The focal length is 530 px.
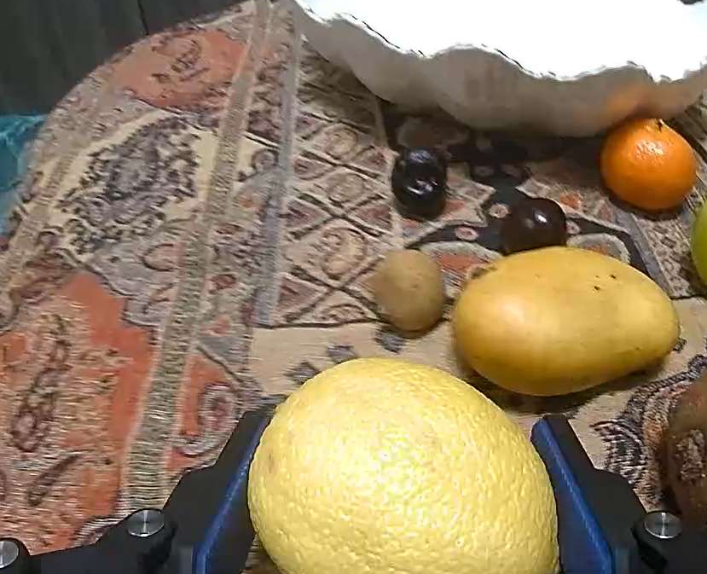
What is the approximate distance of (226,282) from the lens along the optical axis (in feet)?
0.650

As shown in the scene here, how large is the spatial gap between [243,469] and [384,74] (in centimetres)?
19.5

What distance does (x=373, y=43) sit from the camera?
21.4 centimetres

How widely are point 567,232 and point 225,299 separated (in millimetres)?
143

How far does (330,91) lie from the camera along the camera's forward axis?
11.99 inches

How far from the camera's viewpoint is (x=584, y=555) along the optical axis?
2.78 inches

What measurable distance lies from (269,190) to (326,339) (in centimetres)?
8.6

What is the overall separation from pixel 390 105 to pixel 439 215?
0.100 m

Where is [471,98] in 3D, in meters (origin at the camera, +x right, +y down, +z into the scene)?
(0.050, -0.083, 0.216)

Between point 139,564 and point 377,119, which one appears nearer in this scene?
point 139,564

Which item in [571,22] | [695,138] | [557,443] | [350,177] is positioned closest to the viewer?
[557,443]

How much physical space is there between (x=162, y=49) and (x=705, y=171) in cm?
40.4

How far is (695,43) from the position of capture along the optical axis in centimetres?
25.3

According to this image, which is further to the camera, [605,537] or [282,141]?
[282,141]

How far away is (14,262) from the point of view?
0.709 ft

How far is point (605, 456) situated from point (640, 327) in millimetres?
41

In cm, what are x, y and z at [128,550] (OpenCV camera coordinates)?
(-3.5, 4.0, 6.8)

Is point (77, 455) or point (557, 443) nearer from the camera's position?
point (557, 443)

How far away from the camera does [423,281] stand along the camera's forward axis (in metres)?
0.168

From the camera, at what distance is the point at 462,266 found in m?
0.199

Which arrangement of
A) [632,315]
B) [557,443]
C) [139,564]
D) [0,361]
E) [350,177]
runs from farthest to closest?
[350,177]
[0,361]
[632,315]
[557,443]
[139,564]

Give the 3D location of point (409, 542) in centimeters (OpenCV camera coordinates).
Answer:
(0.8, 3.9, 7.3)

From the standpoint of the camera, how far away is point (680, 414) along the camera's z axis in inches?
4.67
